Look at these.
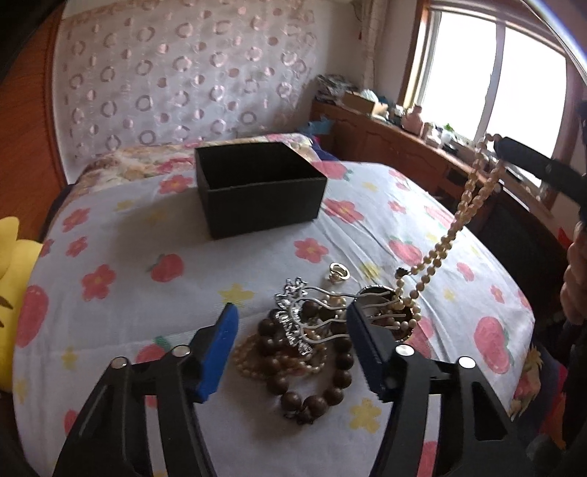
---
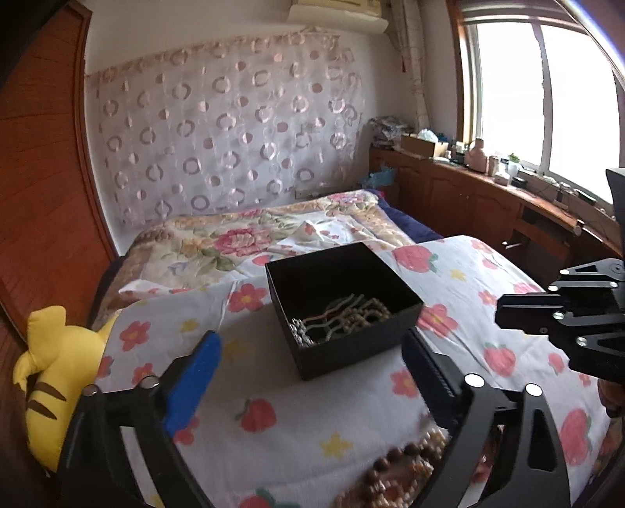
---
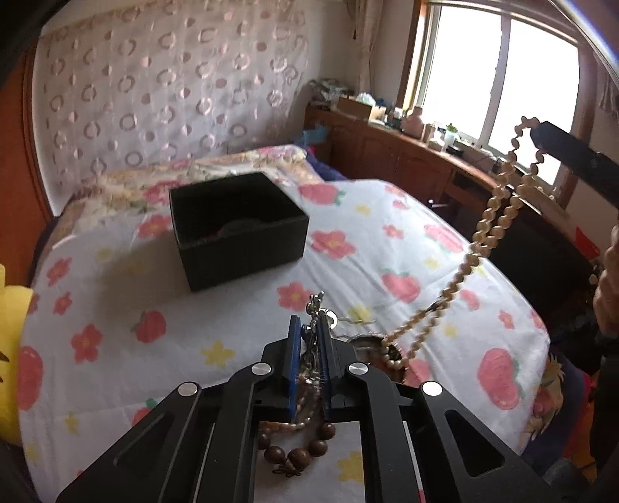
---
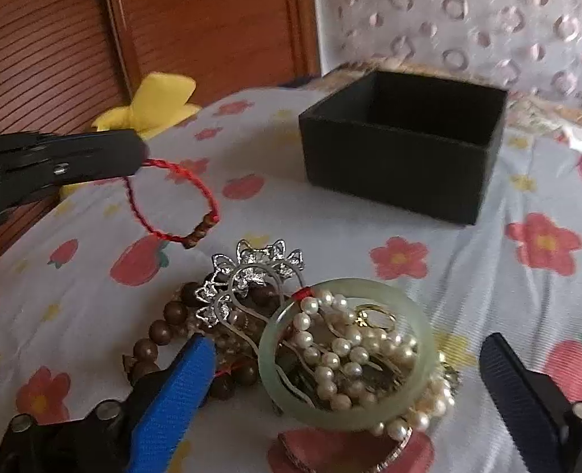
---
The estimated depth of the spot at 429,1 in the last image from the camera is 155.3cm.
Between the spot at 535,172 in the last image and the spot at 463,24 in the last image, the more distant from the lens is the spot at 463,24 in the last image.
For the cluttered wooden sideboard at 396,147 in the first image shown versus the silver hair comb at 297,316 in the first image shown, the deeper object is the cluttered wooden sideboard.
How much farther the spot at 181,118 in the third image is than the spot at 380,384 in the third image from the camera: 136.7cm.
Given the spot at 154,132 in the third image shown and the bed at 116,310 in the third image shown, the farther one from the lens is the spot at 154,132 in the third image shown.
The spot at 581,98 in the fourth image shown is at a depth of 132.1cm.
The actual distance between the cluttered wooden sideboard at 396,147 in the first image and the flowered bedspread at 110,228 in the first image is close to 161.7cm.
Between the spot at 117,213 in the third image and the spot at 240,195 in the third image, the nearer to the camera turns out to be the spot at 240,195 in the third image.
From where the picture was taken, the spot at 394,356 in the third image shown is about 18.1cm away.
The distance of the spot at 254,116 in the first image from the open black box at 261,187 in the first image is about 202.0cm.
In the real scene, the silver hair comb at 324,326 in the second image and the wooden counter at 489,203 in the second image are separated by 139.7cm, point to point.
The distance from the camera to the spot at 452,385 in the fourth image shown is 13.1cm.
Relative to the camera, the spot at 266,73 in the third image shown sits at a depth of 151.1cm.
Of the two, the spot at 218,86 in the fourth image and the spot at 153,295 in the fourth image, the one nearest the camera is the spot at 153,295 in the fourth image.
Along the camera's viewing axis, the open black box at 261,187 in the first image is 20.2cm out.
